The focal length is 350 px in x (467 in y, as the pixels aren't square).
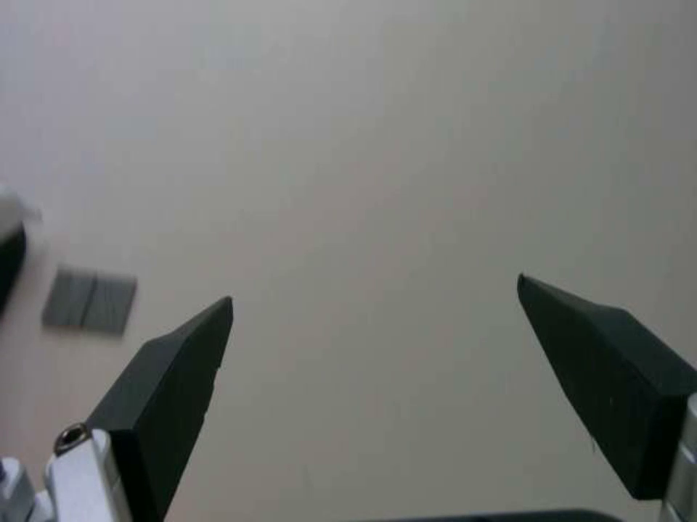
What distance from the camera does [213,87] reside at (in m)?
0.922

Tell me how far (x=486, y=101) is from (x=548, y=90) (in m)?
0.150

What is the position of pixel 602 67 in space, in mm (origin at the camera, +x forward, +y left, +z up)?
(852, -620, 362)

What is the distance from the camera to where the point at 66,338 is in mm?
729

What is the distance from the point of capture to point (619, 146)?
78.8cm

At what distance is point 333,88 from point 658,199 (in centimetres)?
75.9

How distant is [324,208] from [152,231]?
1.303ft

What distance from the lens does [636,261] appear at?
0.715 metres

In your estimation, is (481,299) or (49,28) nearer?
(481,299)

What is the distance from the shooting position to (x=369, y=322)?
2.344ft

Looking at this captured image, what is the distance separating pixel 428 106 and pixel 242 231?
502 mm

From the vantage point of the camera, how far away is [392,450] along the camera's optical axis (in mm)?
639

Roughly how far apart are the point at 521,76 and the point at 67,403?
114.4 centimetres

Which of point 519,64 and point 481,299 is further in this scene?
point 519,64

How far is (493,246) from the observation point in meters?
0.749

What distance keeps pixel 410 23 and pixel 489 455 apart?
0.811m

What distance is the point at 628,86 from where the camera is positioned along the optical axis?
0.829 metres

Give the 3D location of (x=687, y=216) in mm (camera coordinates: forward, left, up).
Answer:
(729, -708, 75)

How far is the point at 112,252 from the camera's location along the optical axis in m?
0.790

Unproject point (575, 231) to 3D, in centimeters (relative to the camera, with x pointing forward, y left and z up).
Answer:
(74.6, -48.3, 5.2)
